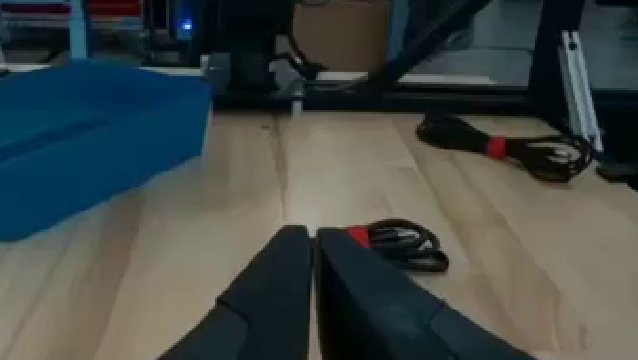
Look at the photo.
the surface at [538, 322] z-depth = 0.408 meters
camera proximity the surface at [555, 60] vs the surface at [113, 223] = the surface at [113, 223]
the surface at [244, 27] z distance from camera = 0.715 meters
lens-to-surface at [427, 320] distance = 0.073 meters
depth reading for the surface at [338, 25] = 2.256 meters
